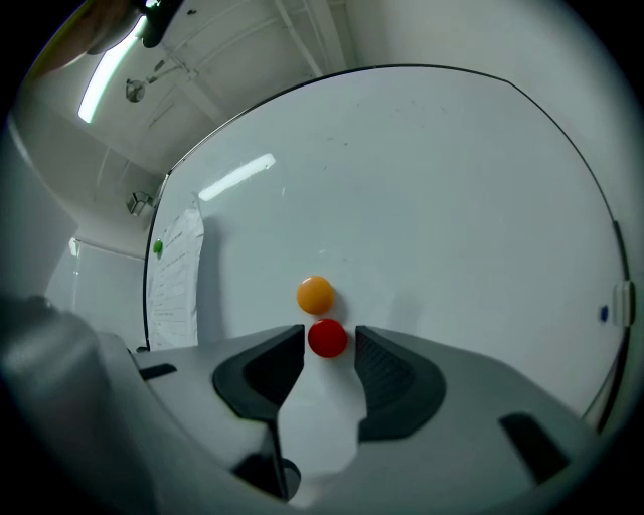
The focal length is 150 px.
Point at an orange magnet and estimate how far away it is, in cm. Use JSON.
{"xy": [314, 294], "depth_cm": 10.8}
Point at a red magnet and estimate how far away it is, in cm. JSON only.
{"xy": [327, 338], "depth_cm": 10.2}
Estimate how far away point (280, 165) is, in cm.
16.5
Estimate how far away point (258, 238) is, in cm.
14.6
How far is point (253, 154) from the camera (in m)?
0.188
